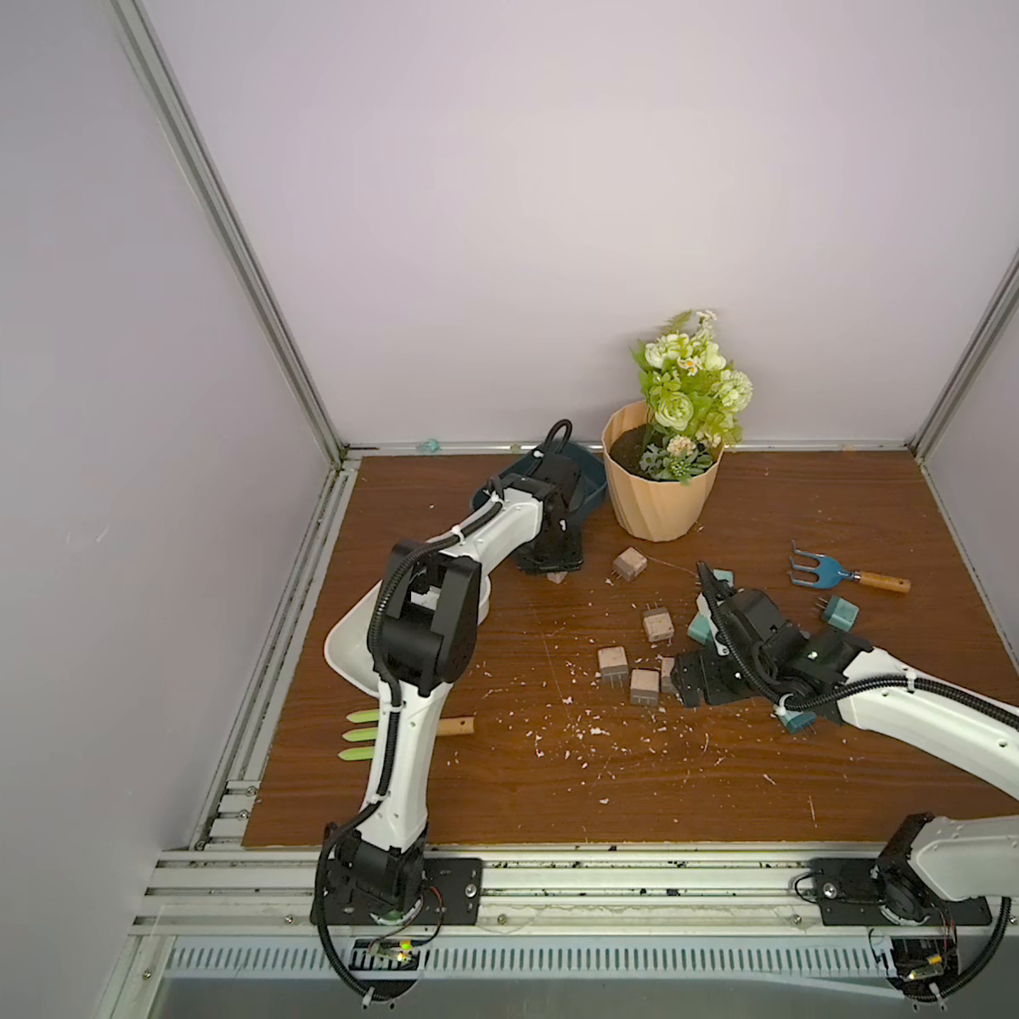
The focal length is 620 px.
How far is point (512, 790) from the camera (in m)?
0.830
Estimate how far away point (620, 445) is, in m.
1.070
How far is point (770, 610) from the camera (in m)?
0.657
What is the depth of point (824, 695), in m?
0.582
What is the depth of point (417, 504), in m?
1.158
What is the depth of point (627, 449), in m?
1.071
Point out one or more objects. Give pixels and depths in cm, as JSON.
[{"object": "blue garden rake wooden handle", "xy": [830, 572], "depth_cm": 104.7}, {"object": "peach ribbed flower pot", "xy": [653, 509], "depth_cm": 99.1}, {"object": "artificial green flower plant", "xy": [696, 398], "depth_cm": 92.1}, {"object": "dark teal storage box", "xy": [590, 469], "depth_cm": 112.7}, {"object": "green garden fork wooden handle", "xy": [447, 727], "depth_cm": 86.5}]
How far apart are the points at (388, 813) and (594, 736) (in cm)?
31.8
